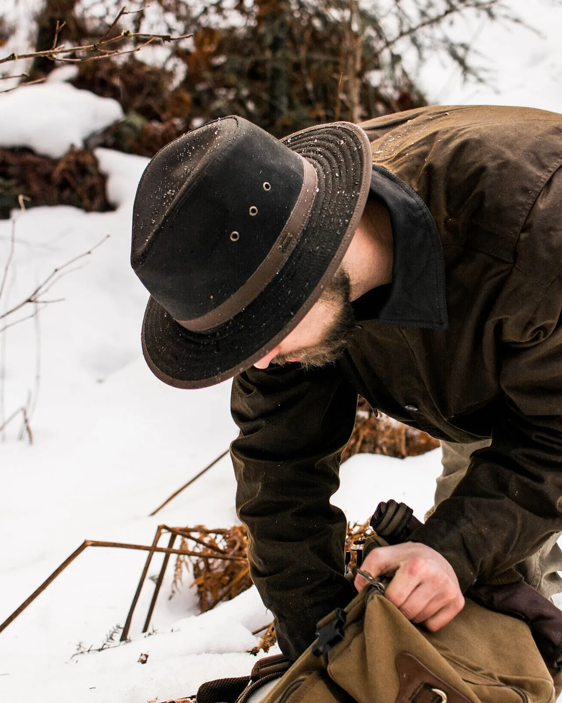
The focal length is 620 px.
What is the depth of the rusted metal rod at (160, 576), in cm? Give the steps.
Endpoints: (174, 533), (144, 632)
True span ≈ 37.5 cm
Apparent span = √((174 − 144)² + (632 − 533)²) = 103 px
Depth = focal length × true span / apparent span = 620 × 37.5 / 103 = 225.7 cm
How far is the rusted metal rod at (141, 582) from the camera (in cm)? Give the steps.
Endpoints: (160, 525), (122, 641)
True span ≈ 41.5 cm
Apparent span = √((160 − 122)² + (641 − 525)²) = 122 px
Depth = focal length × true span / apparent span = 620 × 41.5 / 122 = 210.9 cm
